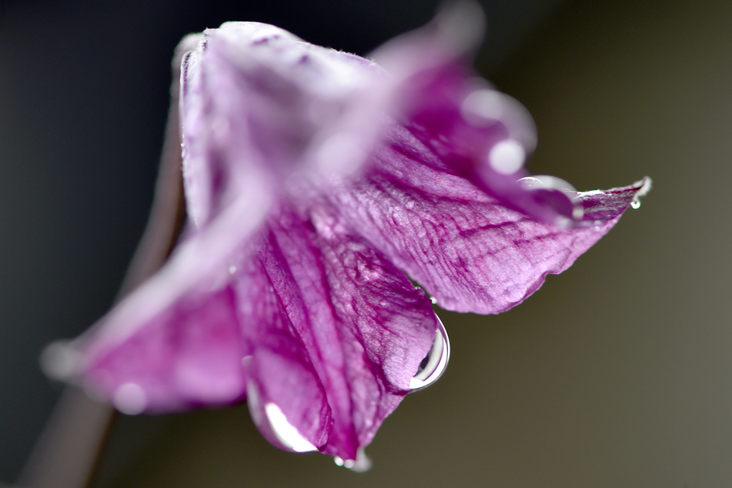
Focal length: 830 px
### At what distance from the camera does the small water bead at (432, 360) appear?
6.3 cm

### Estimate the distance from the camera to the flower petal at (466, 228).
5.9 cm

